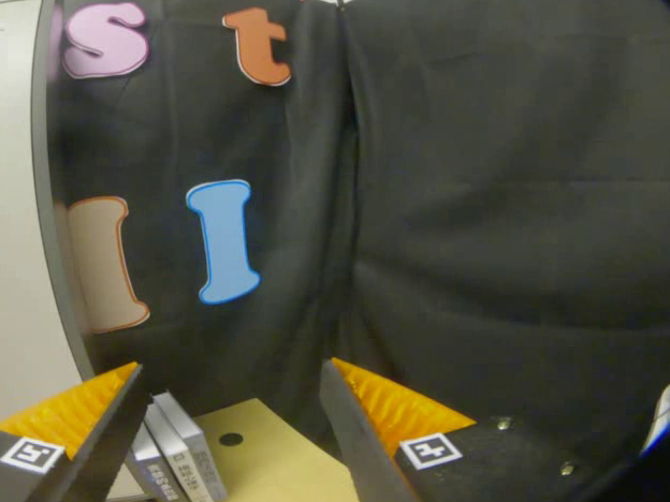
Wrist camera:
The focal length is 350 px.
### Now find how far point (237, 482) is from point (15, 397). In millimetres, please. Roughly is fine. Don't use digits.
Five hundred twenty-seven millimetres

### What's the camera's distance to point (394, 8) (millimetres)? Roughly is fine. Don't use digits.
Seven hundred thirty-seven millimetres

### Any idea how far point (252, 121) is from point (324, 83) (millimetres)? Roughly is fine. Don't use digits.
Two hundred forty-two millimetres

### Find the distance between point (507, 261) and the camera. In millimetres, please. Roughly is fine. Don't use digits.
Six hundred seventy-eight millimetres

